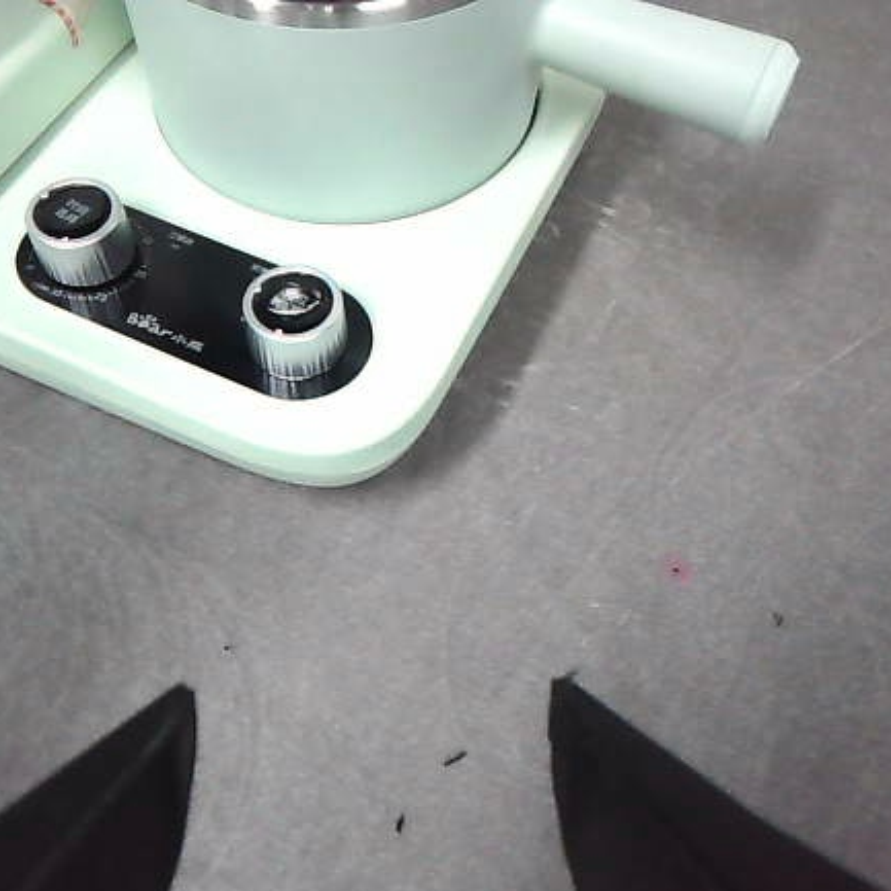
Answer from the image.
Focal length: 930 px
How far does the hand need to go straight ahead to be even with the mint-green steamer pot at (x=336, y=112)? Give it in inches. Roughly is fine.

9 inches forward.

If I want the jaws centered on the mint-green steamer pot vertically in the wrist view, how far up or down do I go? Give it in inches. Roughly is fine.

Roughly 3 inches up.

